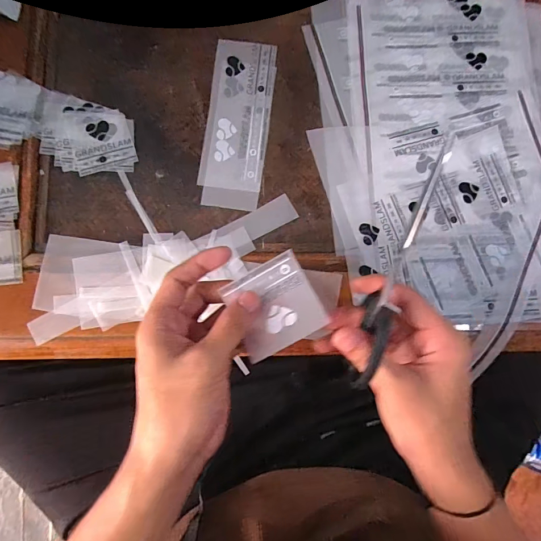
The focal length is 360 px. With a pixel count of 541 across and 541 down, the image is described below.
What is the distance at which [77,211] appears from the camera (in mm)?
365

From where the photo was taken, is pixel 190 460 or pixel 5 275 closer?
pixel 190 460

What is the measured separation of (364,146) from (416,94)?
0.082m

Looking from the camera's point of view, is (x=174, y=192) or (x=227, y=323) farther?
(x=174, y=192)

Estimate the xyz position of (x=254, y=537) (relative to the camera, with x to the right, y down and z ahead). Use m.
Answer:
(-0.013, 0.220, 0.298)

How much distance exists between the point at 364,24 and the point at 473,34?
0.387 ft

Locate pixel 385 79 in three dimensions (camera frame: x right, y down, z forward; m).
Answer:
(0.122, -0.202, 0.383)

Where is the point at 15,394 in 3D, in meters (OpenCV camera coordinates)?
(-0.270, 0.131, 0.384)

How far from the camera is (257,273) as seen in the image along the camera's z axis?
0.887 ft

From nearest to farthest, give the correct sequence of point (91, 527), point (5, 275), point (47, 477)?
point (91, 527) → point (5, 275) → point (47, 477)

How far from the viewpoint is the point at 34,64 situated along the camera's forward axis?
36.0 centimetres

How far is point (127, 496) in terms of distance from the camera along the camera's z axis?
21.8 cm

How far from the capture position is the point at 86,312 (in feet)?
1.134

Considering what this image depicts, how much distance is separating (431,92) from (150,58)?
307 millimetres

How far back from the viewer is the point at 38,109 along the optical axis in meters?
0.357

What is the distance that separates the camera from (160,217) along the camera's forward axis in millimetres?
380

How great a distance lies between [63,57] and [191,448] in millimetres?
392

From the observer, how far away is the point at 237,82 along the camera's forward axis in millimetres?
375

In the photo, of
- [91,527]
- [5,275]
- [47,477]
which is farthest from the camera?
[47,477]

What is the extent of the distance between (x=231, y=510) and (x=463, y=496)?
189 mm

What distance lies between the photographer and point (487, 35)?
0.389 metres

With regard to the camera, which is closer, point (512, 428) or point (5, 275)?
point (5, 275)

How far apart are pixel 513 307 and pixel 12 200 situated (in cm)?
50.4
